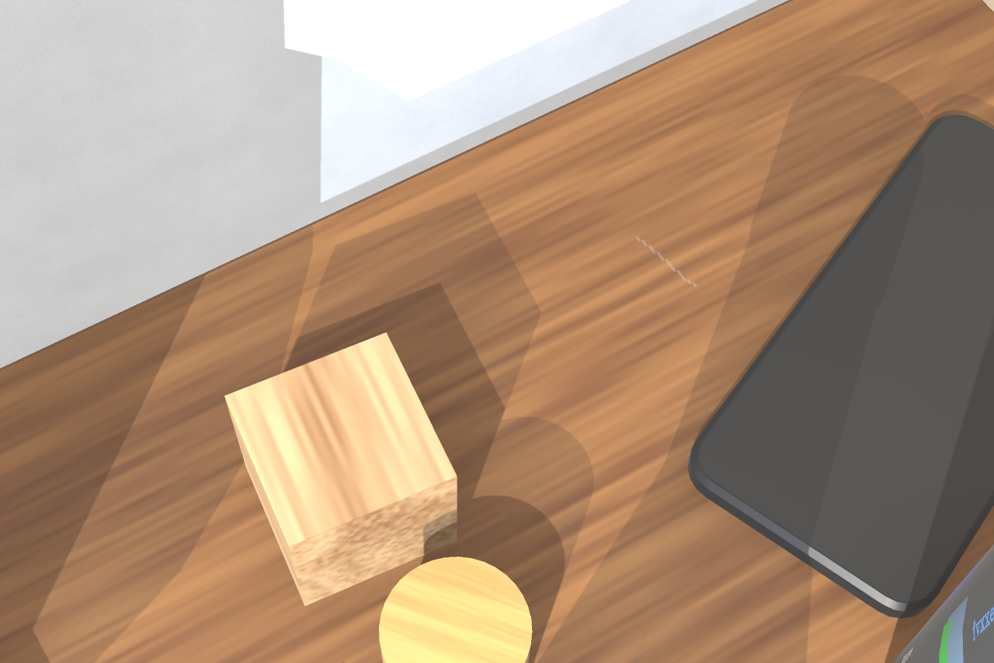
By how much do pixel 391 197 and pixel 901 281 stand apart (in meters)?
0.14

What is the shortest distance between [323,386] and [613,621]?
9.0 centimetres

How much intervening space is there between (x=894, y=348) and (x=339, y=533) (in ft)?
0.51

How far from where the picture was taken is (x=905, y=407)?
0.39m

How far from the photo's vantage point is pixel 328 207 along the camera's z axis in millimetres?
527

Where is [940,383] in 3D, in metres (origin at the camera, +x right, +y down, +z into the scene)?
(0.114, 0.013, 0.392)

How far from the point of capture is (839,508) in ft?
1.23

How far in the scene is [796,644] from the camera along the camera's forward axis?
0.37 meters

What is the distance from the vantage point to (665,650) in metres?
0.36

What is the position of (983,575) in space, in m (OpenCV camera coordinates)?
(0.091, 0.046, 0.285)

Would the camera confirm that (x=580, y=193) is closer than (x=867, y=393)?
No

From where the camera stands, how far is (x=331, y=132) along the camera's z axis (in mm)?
493

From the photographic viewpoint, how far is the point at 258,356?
400mm

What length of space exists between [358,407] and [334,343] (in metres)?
0.06

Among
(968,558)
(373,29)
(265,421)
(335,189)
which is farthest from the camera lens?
(335,189)

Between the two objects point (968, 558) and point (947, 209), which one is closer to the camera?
point (968, 558)

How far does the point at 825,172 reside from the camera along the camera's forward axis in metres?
0.43
